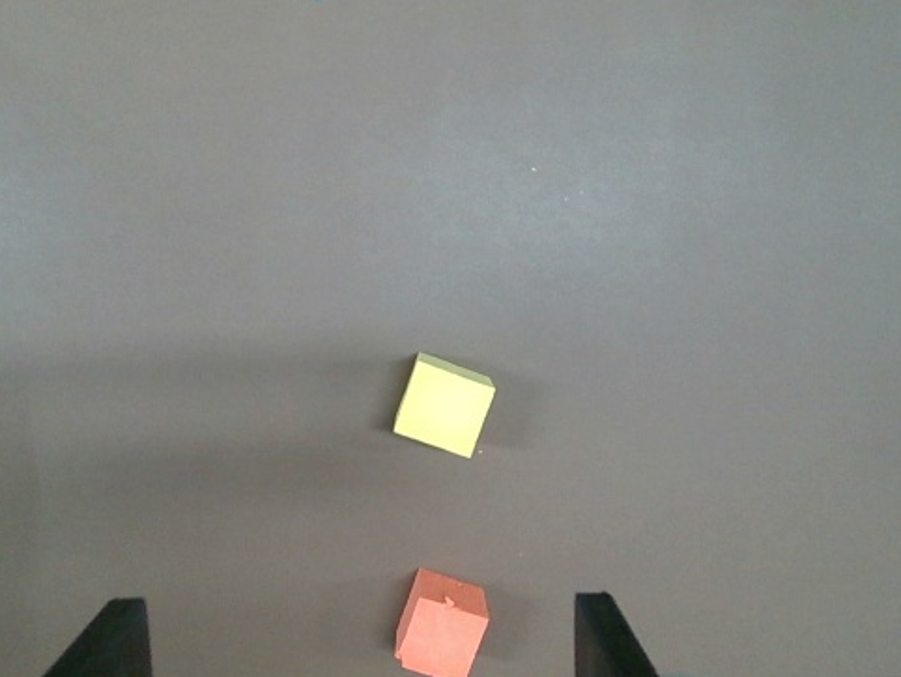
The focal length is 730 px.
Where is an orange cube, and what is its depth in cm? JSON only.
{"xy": [442, 627], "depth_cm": 57.2}
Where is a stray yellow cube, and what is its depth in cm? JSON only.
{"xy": [447, 399], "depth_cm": 55.2}
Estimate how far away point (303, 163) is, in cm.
59.1
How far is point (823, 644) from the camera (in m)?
0.630
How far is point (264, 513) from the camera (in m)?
0.625
